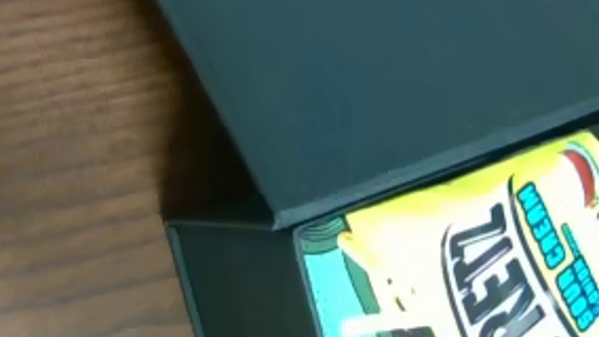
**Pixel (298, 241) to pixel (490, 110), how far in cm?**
8.2 cm

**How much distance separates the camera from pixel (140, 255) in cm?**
24.7 cm

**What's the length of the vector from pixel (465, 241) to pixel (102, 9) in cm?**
14.6 cm

